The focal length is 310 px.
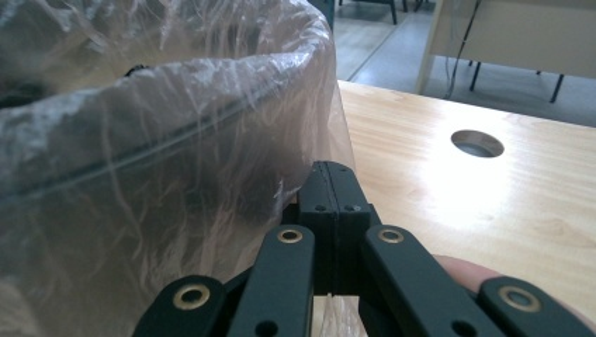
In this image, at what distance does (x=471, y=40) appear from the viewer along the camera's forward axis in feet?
4.104

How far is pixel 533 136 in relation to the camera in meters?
0.325

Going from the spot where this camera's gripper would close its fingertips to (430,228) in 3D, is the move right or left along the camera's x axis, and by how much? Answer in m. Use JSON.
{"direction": "right", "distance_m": 0.093}

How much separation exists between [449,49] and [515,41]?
0.236 meters

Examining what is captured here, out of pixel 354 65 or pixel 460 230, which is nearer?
pixel 460 230

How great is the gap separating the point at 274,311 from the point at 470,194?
0.259 m

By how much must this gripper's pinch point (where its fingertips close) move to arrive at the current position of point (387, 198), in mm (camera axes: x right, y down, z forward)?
(67, 19, 145)

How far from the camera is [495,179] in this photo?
0.900 ft

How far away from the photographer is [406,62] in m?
2.108

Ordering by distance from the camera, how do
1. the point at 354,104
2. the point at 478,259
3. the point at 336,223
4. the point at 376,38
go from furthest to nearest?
1. the point at 376,38
2. the point at 354,104
3. the point at 478,259
4. the point at 336,223

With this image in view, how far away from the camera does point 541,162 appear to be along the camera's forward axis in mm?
292

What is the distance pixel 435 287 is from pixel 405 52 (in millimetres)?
2482

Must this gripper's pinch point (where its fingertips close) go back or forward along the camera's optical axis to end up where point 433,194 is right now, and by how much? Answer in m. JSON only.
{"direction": "forward", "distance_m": 0.148}

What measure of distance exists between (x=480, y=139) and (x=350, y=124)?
0.459ft

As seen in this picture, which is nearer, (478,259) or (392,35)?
(478,259)

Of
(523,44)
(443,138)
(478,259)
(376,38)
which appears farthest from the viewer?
(376,38)

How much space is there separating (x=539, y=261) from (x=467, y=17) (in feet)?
4.254

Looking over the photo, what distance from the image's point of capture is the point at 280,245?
0.069 m

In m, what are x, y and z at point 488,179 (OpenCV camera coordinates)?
(0.173, 0.010, 0.274)

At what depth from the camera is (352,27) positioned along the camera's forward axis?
2.742 meters

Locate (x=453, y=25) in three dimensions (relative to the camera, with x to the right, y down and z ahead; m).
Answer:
(0.646, -0.590, 1.258)

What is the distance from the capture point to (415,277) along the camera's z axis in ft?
0.190

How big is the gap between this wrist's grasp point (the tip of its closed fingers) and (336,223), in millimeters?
33

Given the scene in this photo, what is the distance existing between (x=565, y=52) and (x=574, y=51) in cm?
2.3

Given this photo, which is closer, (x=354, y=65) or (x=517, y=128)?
(x=517, y=128)

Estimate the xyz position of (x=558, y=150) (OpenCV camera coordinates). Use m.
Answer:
(0.264, -0.017, 0.306)

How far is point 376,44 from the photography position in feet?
7.853
